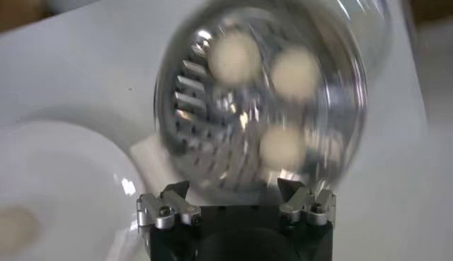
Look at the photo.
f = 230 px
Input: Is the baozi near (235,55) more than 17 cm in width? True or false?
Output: False
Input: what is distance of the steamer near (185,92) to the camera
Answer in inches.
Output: 13.1
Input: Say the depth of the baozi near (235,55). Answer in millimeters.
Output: 315
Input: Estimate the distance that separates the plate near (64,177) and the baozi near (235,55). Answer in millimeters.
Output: 375
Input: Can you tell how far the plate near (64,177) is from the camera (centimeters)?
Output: 42.2
